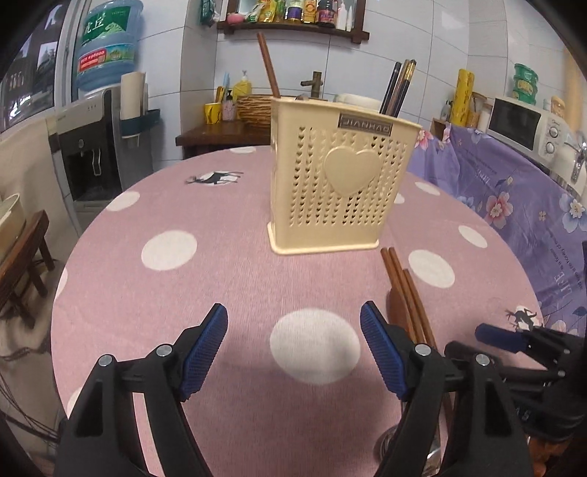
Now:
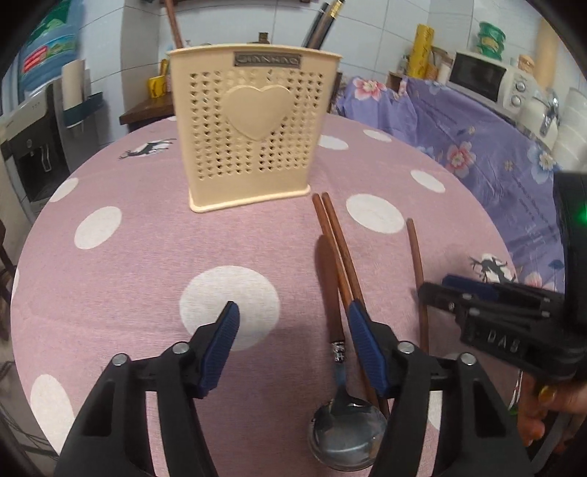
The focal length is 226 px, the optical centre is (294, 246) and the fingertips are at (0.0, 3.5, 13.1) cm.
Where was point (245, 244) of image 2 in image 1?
[328, 290]
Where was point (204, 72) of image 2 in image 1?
[312, 128]
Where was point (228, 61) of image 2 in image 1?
[333, 121]
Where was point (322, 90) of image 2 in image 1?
[404, 157]
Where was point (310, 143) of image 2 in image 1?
[387, 203]
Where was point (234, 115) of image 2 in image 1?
[331, 171]
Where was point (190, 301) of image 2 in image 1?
[279, 338]
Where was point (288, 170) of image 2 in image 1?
[365, 226]
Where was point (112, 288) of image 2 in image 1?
[192, 316]
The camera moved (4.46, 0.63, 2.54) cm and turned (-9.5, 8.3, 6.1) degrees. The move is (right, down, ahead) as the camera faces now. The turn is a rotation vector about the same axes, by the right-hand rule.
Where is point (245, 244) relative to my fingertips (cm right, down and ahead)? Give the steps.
Match in image 1: (328, 290)
Lens distortion: small
Corrected for the turn = (328, 290) rotated by (9.5, -8.3, -6.1) degrees = (297, 250)
Shift in x = 297 − 245 = 52 px
Pixels from centre = 297 − 294 = 3 px
Depth = (focal length × move right − pixels from centre × move ahead) ÷ shift = (226 × 4.46 − 3 × 2.54) ÷ 52 = (1007.96 − 7.62) ÷ 52 = 1000.34 ÷ 52 = 19.2 cm
Right of the camera = (x − centre x) × depth ÷ focal length = (245 − 294) × 19.2 ÷ 226 = -4.2 cm
Down from the camera = (y − centre y) × depth ÷ focal length = (244 − 246) × 19.2 ÷ 226 = -0.2 cm
From the fingertips = (right, down, depth) − fingertips = (-4.2, -0.2, 19.2) − (0.0, 3.5, 13.1) = (-4.2, -3.7, 6.1) cm
Between the fingers? no
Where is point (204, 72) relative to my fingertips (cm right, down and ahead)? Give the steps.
Match in image 1: (312, 128)
Lens distortion: too large to triangulate
Depth ≈ 11.5 cm
Right of the camera ≈ -6.3 cm
Down from the camera ≈ -12.4 cm
From the fingertips = (right, down, depth) − fingertips = (-6.3, -12.4, 11.5) − (0.0, 3.5, 13.1) = (-6.3, -15.9, -1.6) cm
Between the fingers? no
